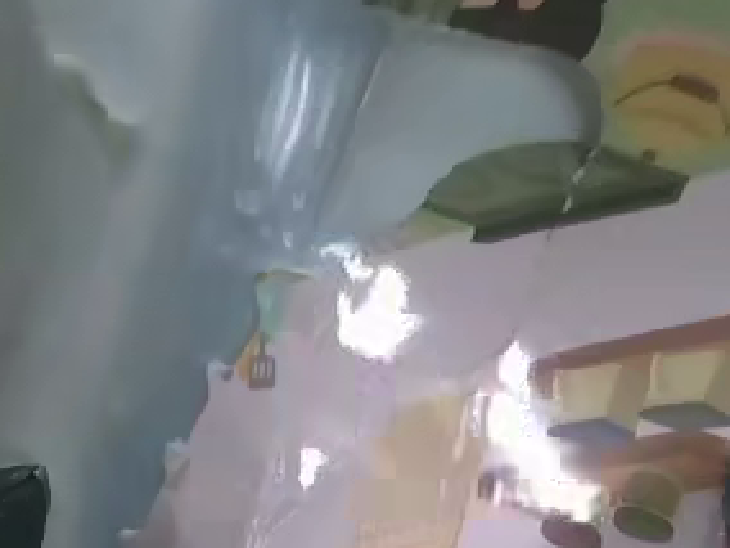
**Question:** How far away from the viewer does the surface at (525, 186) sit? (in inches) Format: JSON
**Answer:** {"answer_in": 4.0}

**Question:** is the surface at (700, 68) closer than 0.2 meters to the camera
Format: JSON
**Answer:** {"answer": true}

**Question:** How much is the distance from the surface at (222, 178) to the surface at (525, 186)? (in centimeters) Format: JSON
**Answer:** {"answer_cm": 2.9}

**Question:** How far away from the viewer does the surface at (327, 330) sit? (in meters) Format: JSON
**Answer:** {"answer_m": 0.096}

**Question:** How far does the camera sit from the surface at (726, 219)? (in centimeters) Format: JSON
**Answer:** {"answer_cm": 10.2}

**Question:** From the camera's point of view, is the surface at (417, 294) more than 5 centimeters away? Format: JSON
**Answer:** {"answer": true}

